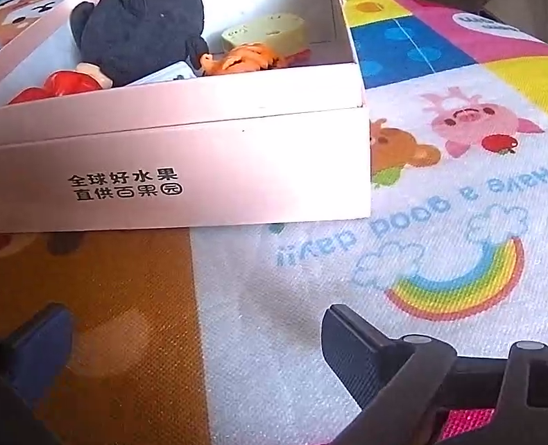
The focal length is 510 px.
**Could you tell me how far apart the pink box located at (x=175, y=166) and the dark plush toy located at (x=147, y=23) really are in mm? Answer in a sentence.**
A string stretched from the pink box located at (x=175, y=166) to the dark plush toy located at (x=147, y=23) would measure 136 mm.

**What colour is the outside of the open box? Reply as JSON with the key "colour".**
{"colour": "pale pink"}

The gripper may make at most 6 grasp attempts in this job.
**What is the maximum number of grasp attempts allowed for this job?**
6 grasp attempts

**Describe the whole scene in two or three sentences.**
An open box with Chinese writing on its side holds several small objects, including a dark item, something red and something orange. It rests on a colourful cloth printed with cartoon animals, a rainbow and upside-down English text. Dark gripper fingers reach in from the bottom of the view.

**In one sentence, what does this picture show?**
It shows a gripper's view of an open box of assorted items standing on a patterned cartoon cloth.

